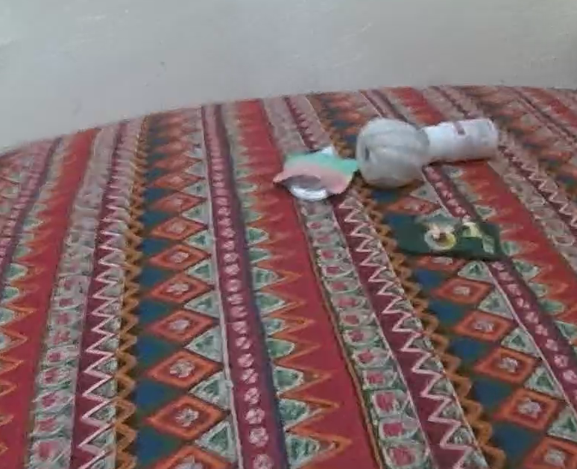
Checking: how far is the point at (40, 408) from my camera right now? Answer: 0.319 m
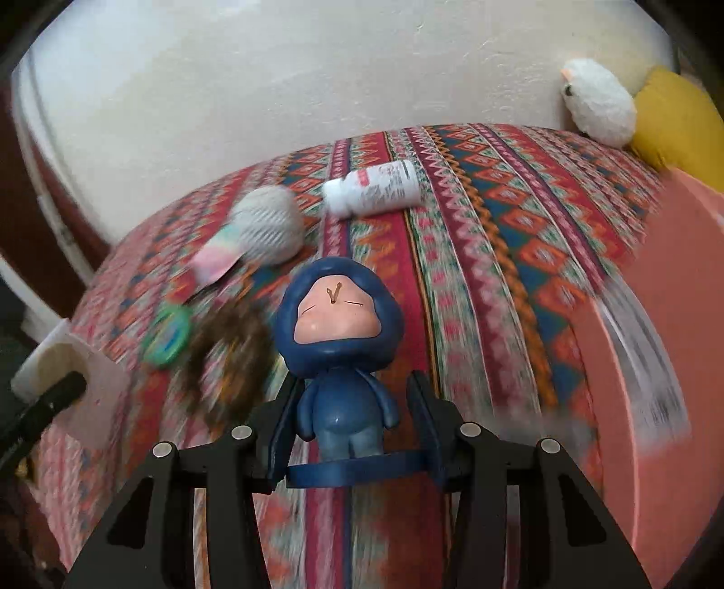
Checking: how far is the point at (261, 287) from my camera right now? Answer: 0.217 m
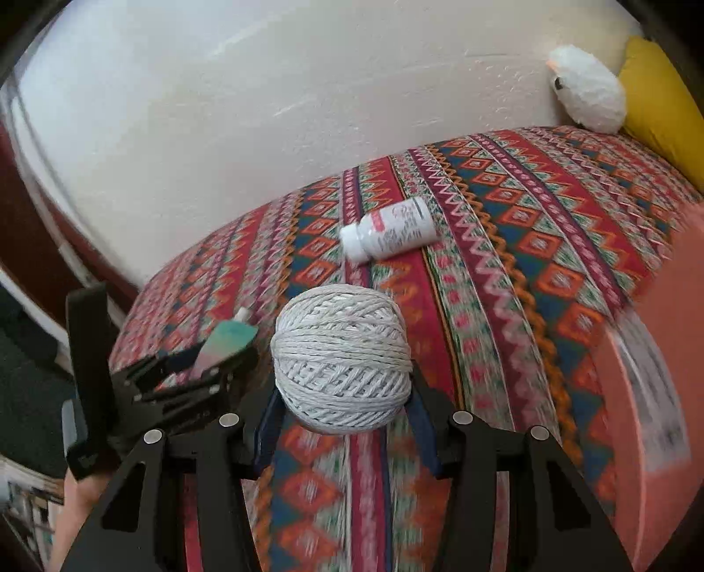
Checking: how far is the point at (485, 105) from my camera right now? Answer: 0.329 m
